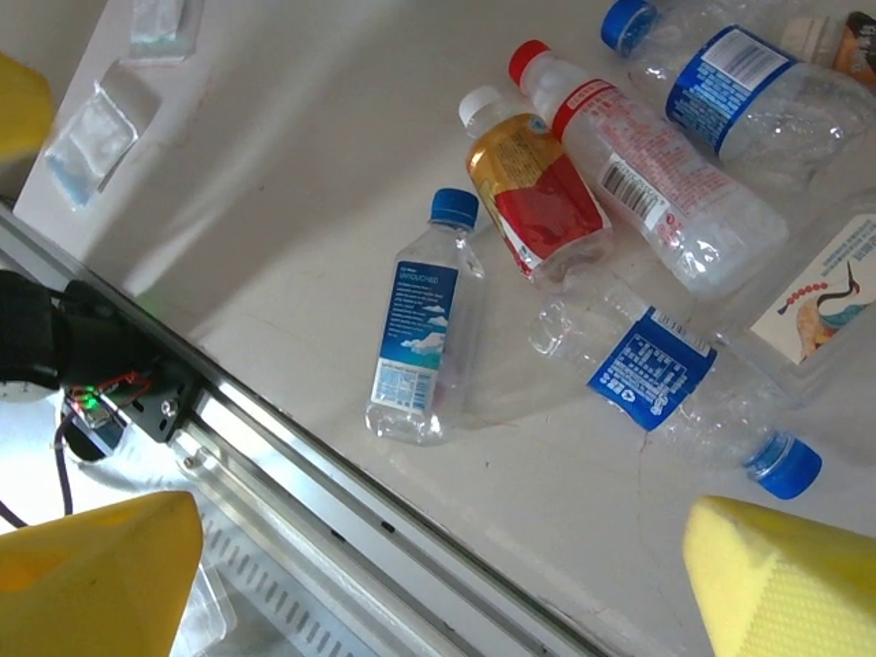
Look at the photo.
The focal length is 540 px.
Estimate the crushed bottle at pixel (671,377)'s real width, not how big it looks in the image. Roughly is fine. 0.05 meters
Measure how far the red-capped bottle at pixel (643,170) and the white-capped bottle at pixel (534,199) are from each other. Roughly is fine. 0.06 meters
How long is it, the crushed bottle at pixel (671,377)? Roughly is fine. 0.15 meters
